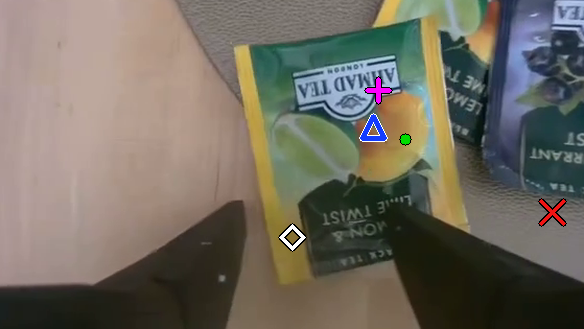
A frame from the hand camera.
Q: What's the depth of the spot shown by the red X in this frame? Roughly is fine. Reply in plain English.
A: The spot shown by the red X sits about 5 inches away.
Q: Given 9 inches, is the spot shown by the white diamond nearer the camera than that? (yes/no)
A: yes
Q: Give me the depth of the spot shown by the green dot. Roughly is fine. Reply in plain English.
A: Around 4 inches.
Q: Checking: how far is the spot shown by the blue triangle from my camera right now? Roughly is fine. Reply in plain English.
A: It's about 4 inches away.
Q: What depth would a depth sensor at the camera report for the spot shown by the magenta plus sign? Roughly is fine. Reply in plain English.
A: Depth: 4 inches.
